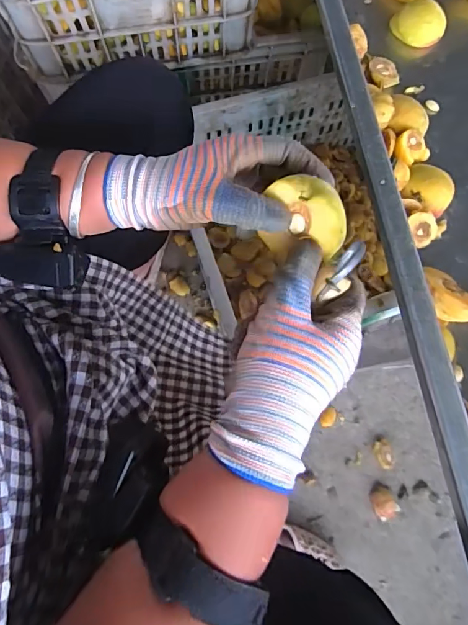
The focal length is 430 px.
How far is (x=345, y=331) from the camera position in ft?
0.910

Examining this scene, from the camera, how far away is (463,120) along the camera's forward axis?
1.446 feet

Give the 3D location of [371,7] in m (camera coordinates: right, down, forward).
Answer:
(0.176, -0.389, 0.468)

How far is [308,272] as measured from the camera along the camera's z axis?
28.1cm

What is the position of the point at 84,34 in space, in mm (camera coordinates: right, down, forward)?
(-206, -382, 495)

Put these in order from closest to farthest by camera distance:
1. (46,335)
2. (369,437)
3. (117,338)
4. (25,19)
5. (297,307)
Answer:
(297,307)
(46,335)
(117,338)
(25,19)
(369,437)

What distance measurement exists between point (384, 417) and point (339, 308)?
1.847ft

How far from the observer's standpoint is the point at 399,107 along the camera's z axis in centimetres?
40.7

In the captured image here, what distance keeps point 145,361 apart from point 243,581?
7.92 inches

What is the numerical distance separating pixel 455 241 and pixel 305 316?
0.763ft

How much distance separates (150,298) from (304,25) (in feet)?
1.839

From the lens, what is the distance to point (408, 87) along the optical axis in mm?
443

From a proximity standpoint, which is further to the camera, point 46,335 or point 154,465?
point 46,335

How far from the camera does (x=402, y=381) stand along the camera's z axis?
0.810 m

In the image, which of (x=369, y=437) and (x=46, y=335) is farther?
(x=369, y=437)

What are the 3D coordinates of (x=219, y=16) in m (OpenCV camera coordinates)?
(-0.019, -0.411, 0.504)

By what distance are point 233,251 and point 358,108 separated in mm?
309

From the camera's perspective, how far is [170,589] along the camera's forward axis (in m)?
0.252

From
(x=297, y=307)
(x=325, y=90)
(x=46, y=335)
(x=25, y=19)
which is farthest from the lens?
(x=325, y=90)

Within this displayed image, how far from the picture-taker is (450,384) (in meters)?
0.340

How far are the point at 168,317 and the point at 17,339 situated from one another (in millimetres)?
237

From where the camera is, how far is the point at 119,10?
1.548 ft

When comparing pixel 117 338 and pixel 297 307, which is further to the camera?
pixel 117 338
